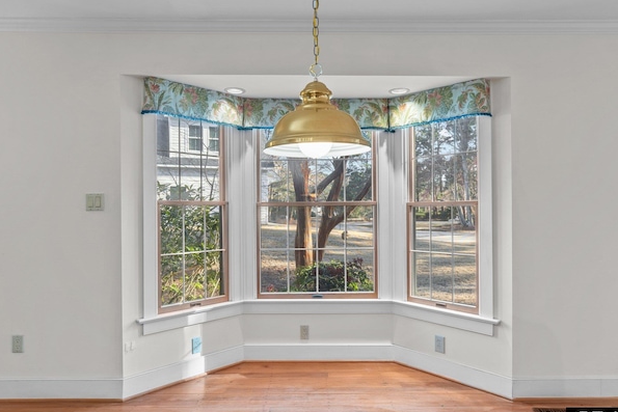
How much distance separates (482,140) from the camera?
366 centimetres

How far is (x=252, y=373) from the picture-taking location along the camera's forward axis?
13.1 feet

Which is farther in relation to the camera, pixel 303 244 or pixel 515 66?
pixel 303 244

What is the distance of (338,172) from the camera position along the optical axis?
4.38 m

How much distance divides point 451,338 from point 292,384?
4.35 ft

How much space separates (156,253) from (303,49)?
192cm

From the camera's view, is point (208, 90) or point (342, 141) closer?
point (342, 141)

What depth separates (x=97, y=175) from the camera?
11.4 ft

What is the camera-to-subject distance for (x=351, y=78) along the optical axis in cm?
360

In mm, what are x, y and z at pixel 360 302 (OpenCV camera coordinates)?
(464, 862, 4258)

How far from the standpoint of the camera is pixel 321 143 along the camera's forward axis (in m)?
1.88

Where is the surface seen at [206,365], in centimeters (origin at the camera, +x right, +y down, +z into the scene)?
(-86, 134, 400)

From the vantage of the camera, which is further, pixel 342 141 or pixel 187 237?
pixel 187 237

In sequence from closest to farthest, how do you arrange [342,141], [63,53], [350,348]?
[342,141]
[63,53]
[350,348]

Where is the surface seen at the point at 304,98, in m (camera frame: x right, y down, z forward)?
(-0.02, -0.43, 1.90)

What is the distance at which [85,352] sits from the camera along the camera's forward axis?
136 inches

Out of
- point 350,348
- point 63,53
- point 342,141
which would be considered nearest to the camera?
point 342,141

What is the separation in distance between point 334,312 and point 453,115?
1959mm

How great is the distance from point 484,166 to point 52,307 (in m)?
3.37

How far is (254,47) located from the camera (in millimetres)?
3526

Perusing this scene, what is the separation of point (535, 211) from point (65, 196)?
3.41 meters

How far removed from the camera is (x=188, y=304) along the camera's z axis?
3.96 meters

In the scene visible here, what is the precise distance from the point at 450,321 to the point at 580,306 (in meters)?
0.94
